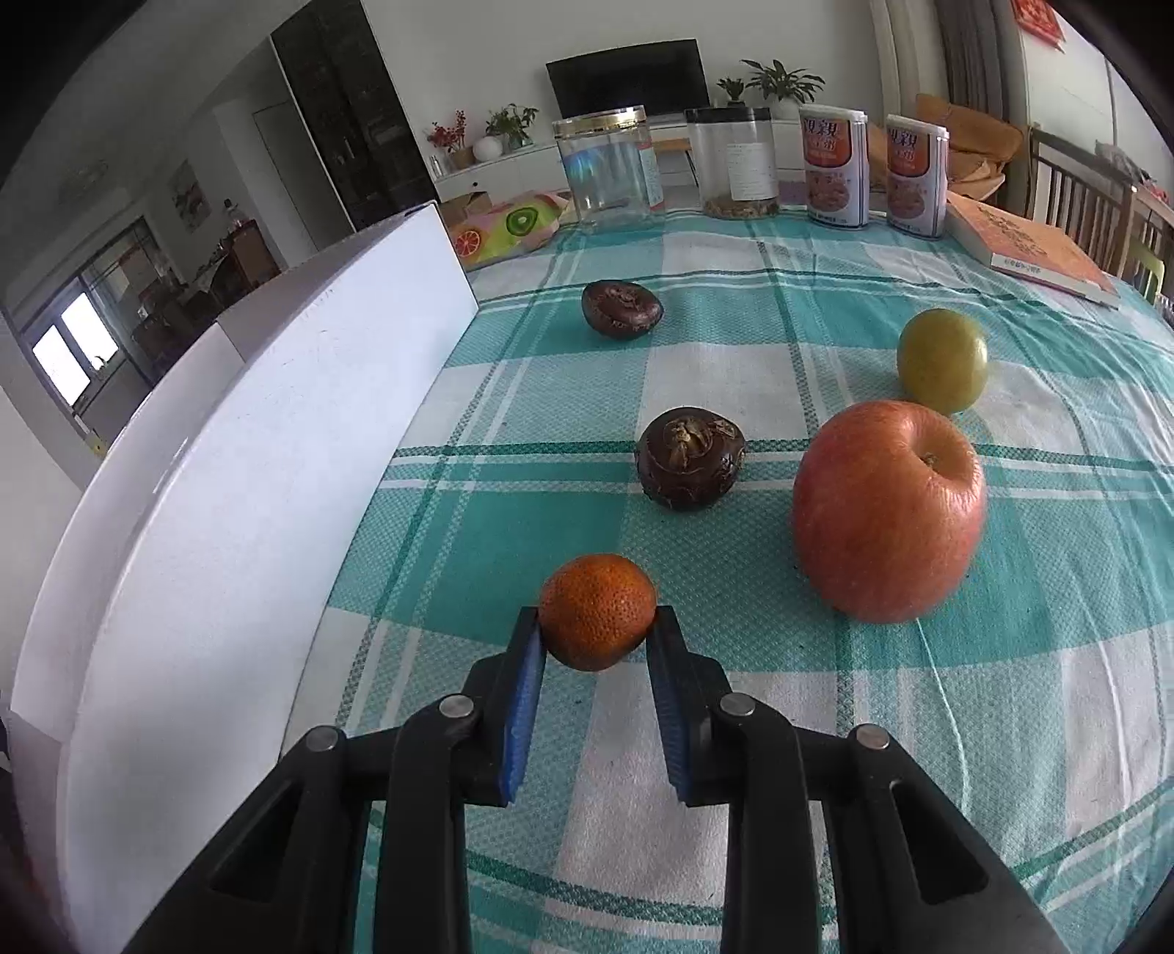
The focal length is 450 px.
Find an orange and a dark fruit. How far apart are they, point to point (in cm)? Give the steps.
Orange: at (595, 611), depth ≈ 11.1 cm
Dark fruit: at (690, 457), depth ≈ 16.0 cm
Difference in the image plane ≈ 5.6 cm
Depth difference = 16.0 - 11.1 = 4.9 cm
Distance = sqrt(difference in the image plane^2 + depth difference^2) = sqrt(5.6^2 + 4.9^2) = 7.4 cm
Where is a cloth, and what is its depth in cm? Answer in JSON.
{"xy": [734, 368], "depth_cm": 21.6}
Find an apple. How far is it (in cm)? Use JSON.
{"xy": [888, 511], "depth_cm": 9.7}
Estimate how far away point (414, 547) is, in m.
0.192
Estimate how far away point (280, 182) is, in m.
2.517
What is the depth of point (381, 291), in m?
0.219
